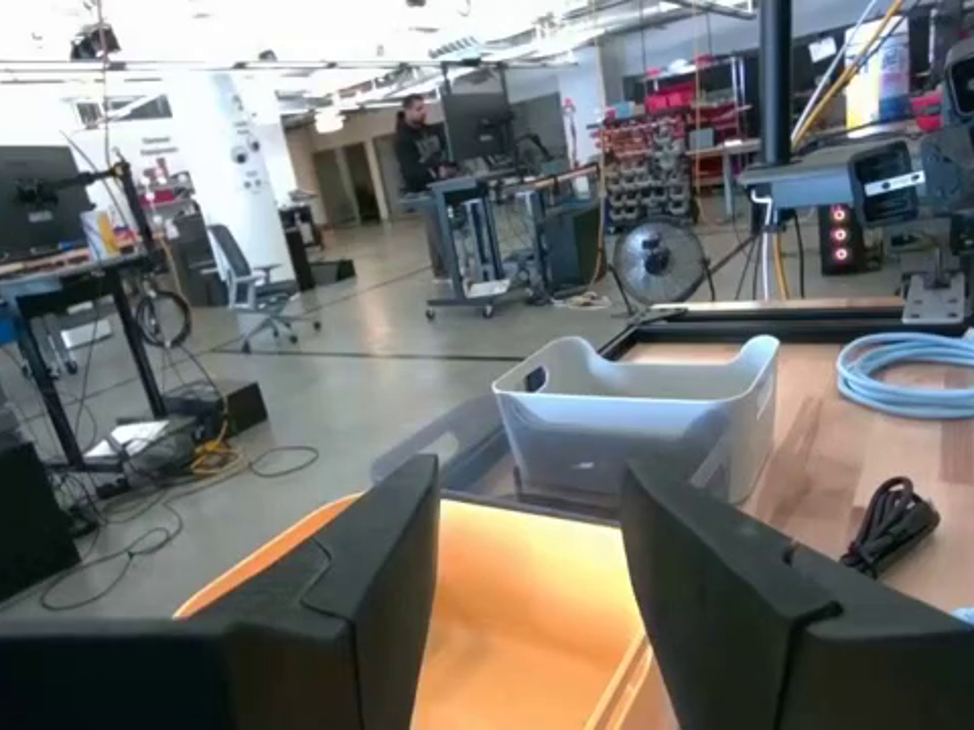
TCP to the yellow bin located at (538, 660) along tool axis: 18.0 cm
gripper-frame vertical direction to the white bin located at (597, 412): Down
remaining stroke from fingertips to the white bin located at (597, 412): 34.1 cm
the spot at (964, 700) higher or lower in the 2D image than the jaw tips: Lower
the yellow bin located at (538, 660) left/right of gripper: Right
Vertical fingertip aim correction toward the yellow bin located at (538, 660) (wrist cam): Down
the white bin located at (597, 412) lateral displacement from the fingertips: Right by 8.0 cm
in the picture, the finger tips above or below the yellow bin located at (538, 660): Above
